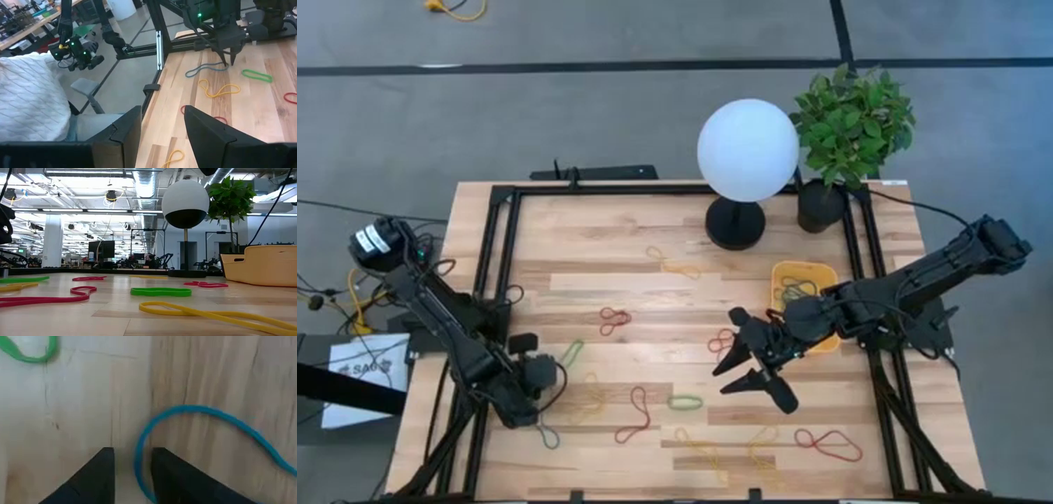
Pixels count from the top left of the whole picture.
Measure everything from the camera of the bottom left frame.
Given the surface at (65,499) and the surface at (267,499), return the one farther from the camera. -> The surface at (267,499).
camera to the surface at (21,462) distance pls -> 10.0 cm.
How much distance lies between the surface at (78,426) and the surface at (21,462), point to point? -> 2.5 cm.
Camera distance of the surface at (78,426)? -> 10.0 cm.
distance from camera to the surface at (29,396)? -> 9.6 cm.
